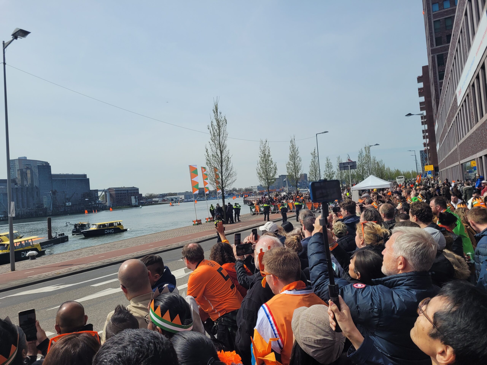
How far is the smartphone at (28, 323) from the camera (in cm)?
180.0
